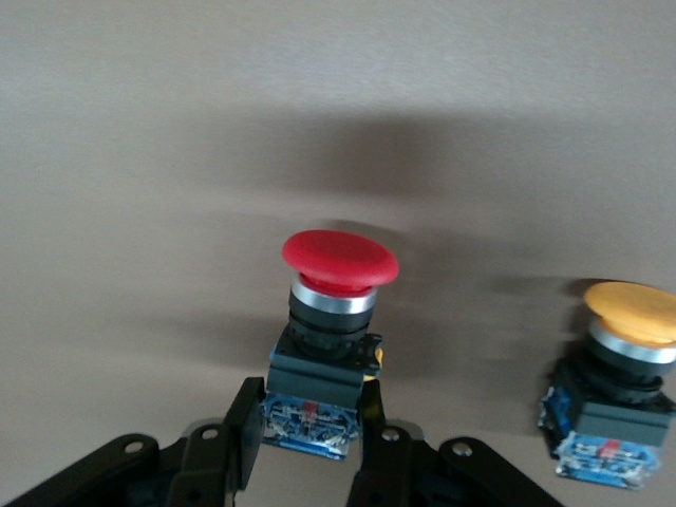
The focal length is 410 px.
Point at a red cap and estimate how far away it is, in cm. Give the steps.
Location: (339, 263)
Endpoints: (283, 257), (398, 270)
Span in pixels = √((398 − 283)² + (270 − 257)²) = 116 px
Real span ≈ 3.9 cm
Distance from the camera = focal length × real span ÷ span in pixels = 410 × 3.9 ÷ 116 = 13.8 cm
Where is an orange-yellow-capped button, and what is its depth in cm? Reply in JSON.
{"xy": [637, 312], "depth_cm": 15.0}
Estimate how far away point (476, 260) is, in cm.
17.6
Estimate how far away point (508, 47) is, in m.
0.150
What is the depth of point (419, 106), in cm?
16.1
